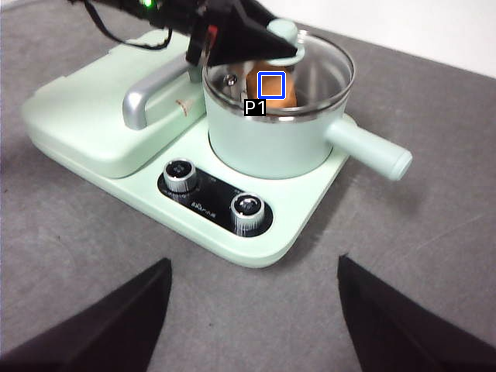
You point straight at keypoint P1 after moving 2 centimetres to the right and 4 centimetres up.
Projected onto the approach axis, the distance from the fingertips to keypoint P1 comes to 27 centimetres.
